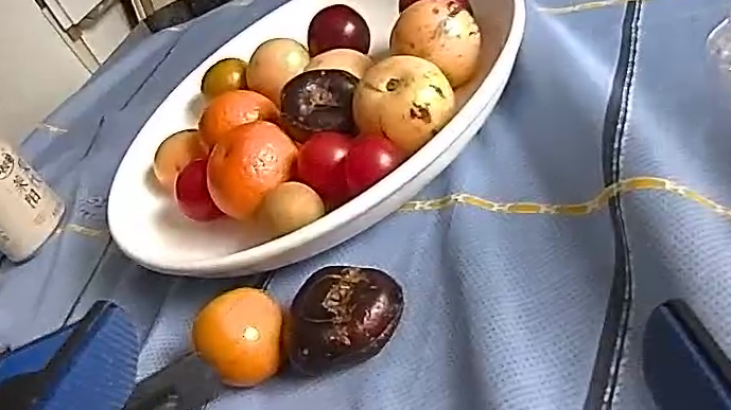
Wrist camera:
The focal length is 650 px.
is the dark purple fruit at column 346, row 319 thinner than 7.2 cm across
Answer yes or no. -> Yes.
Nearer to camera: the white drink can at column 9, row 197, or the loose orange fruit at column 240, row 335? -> loose orange fruit
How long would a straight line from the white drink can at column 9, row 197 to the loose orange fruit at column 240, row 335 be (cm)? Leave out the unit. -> 28.6
